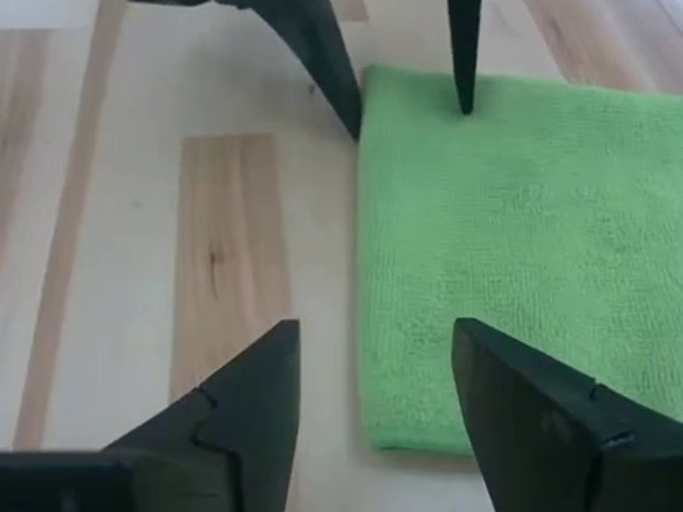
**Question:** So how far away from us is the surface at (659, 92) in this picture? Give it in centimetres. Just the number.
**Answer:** 25.2

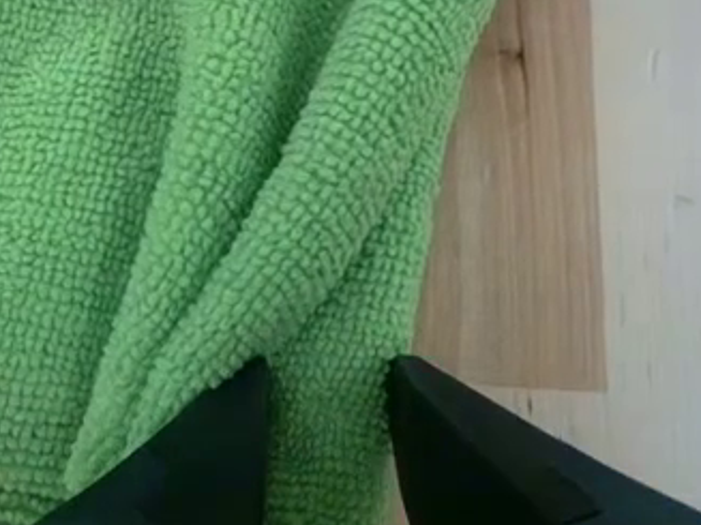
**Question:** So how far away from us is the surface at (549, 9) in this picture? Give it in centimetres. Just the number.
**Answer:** 13.6

